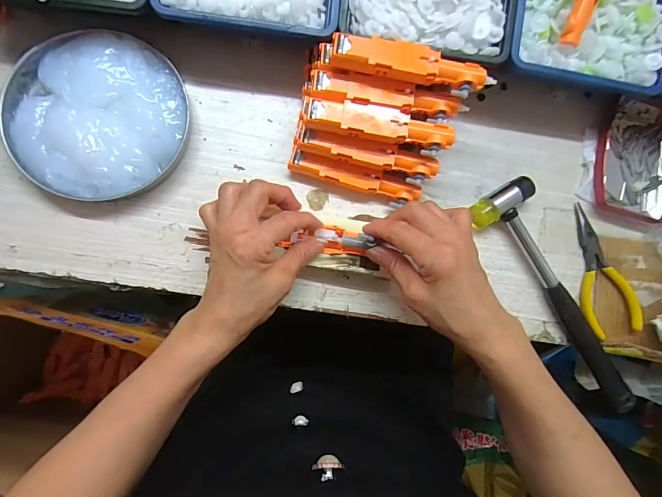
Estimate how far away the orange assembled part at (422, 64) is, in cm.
28.8
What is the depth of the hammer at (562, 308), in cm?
34.5
